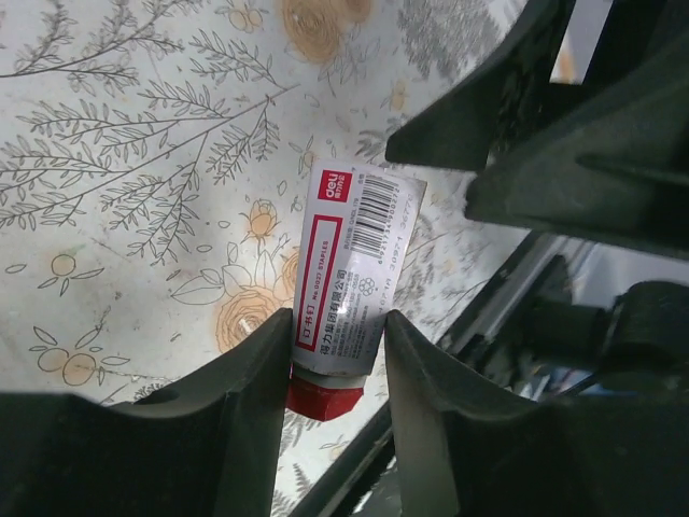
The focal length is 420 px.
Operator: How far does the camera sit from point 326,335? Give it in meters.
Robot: 0.133 m
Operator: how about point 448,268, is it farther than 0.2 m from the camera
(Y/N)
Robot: Y
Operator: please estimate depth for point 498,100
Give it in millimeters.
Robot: 198 mm
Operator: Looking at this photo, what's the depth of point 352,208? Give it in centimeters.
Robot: 13.5 cm
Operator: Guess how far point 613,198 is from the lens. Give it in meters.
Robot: 0.131 m
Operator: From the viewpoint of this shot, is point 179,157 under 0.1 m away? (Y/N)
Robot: N
